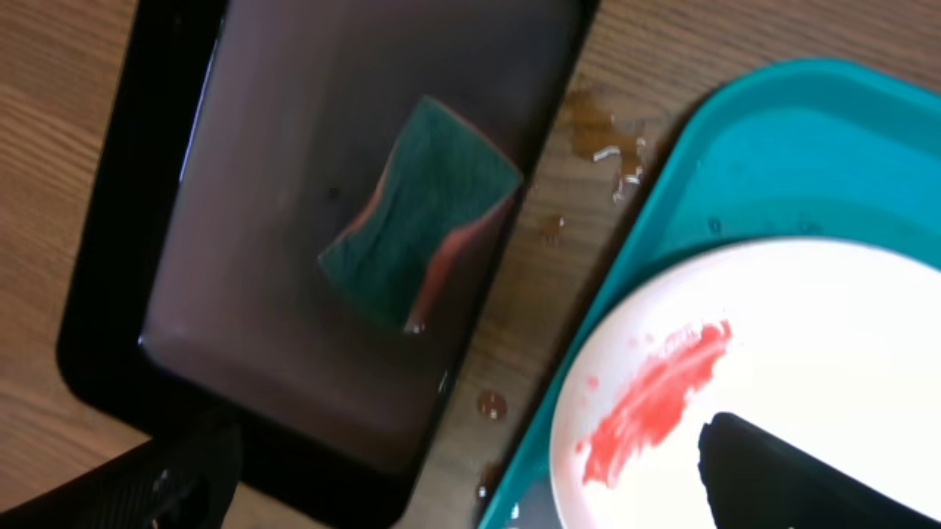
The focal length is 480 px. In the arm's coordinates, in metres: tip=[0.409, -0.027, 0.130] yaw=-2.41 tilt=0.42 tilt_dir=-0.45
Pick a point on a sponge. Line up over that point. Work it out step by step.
Sponge: at (449, 181)
Going straight down, the gripper lands at: (517, 319)
Gap right in the picture ≈ -0.027 m
Gap up in the picture ≈ 0.062 m
Picture right, in the arm's axes = (cos(yaw), sin(yaw)) = (cos(-2.41), sin(-2.41)) = (-0.744, -0.668)
Picture up, in the arm's axes = (-sin(yaw), cos(yaw)) = (0.668, -0.744)
Move = gap right · picture right + gap up · picture up = -0.027 · (-0.744, -0.668) + 0.062 · (0.668, -0.744) = (0.062, -0.028) m
Target = tip + move = (0.409, -0.027) + (0.062, -0.028) = (0.471, -0.055) m
Length of the move = √(0.062² + (-0.028)²) = 0.068 m
Already lined up (within 0.02 m)? 0.068 ≥ 0.02, so no
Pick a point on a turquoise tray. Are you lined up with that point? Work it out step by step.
Turquoise tray: at (804, 159)
Going straight down, the gripper lands at: (517, 319)
Gap right in the picture ≈ 0.119 m
Gap up in the picture ≈ 0.072 m
Picture right, in the arm's axes = (cos(yaw), sin(yaw)) = (cos(-2.41), sin(-2.41)) = (-0.744, -0.668)
Picture up, in the arm's axes = (-sin(yaw), cos(yaw)) = (0.668, -0.744)
Move = gap right · picture right + gap up · picture up = 0.119 · (-0.744, -0.668) + 0.072 · (0.668, -0.744) = (-0.040, -0.133) m
Target = tip + move = (0.409, -0.027) + (-0.040, -0.133) = (0.369, -0.160) m
Length of the move = √((-0.040)² + (-0.133)²) = 0.139 m
Lined up (within 0.02 m)? 0.139 ≥ 0.02, so no
